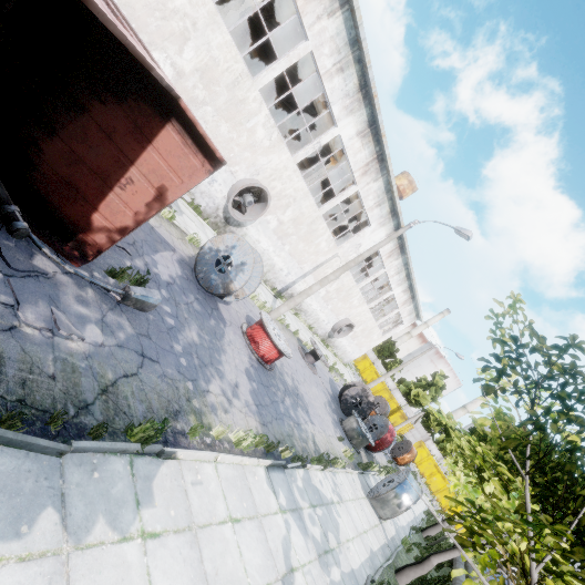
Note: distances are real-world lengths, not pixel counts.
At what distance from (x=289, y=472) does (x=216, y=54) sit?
1411 cm

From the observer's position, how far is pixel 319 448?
12.6 m

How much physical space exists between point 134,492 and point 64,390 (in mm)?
1544

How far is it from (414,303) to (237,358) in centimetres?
2881

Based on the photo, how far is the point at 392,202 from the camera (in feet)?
75.6

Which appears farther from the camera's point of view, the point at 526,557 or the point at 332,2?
the point at 332,2

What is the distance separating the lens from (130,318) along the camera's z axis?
6654mm

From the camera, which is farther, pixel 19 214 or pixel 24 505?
pixel 19 214

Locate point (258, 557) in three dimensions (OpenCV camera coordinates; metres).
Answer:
(-0.56, 4.42, 5.80)

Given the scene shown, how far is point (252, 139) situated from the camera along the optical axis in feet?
52.3

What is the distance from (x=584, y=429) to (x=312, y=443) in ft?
32.1

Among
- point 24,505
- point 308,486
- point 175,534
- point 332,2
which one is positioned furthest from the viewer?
point 332,2

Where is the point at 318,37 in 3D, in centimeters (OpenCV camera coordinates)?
(102, -994, 1406)

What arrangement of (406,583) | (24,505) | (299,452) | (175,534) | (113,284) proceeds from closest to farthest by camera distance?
1. (24,505)
2. (175,534)
3. (113,284)
4. (299,452)
5. (406,583)

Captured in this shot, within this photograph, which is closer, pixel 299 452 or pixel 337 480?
pixel 299 452

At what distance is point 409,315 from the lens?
37395 mm

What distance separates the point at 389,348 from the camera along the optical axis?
210ft

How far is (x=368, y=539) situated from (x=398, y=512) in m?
2.48

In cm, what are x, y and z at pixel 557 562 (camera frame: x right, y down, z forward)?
(225, 229, 296)

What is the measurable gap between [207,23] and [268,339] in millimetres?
10992

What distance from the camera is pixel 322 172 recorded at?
74.7 feet

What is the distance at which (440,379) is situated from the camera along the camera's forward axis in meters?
57.3

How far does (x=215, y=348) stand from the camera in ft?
31.1
